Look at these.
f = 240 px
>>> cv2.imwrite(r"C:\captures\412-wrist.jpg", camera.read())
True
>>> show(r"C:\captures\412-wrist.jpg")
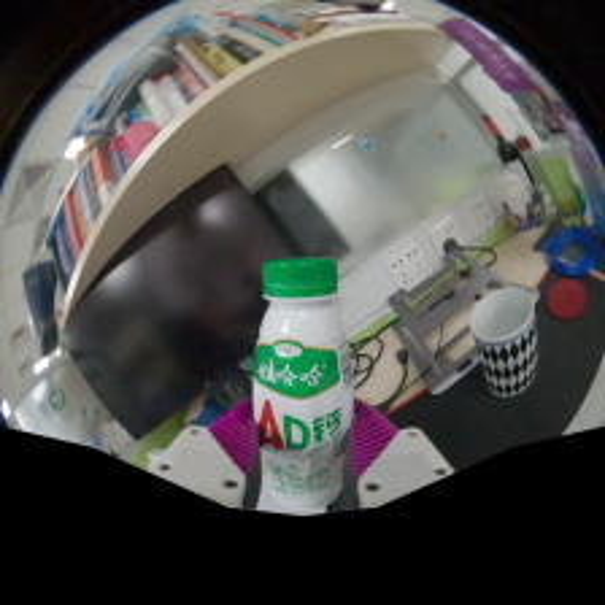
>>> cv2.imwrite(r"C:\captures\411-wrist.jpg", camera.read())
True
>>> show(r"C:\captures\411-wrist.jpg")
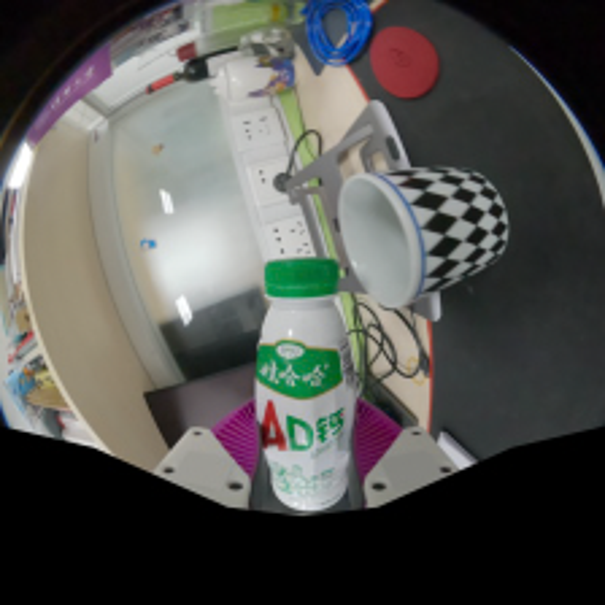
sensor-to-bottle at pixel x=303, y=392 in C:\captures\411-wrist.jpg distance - 94 millimeters
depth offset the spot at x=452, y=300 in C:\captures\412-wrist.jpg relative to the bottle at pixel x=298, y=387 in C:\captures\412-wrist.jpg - 225 millimeters
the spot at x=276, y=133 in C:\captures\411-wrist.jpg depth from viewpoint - 347 millimeters
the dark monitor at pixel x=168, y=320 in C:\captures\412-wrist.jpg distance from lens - 384 millimeters
